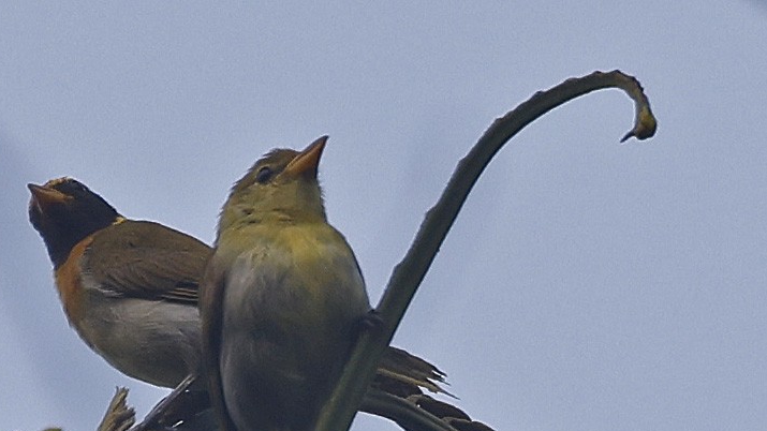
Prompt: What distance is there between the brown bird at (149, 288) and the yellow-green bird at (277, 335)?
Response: About 22.0 cm.

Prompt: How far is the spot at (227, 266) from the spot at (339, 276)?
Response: About 3.6 cm.

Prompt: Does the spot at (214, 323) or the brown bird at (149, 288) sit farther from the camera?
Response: The brown bird at (149, 288).

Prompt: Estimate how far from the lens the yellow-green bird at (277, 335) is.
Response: About 50.1 cm.

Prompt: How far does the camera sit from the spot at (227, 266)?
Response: About 51.9 cm.

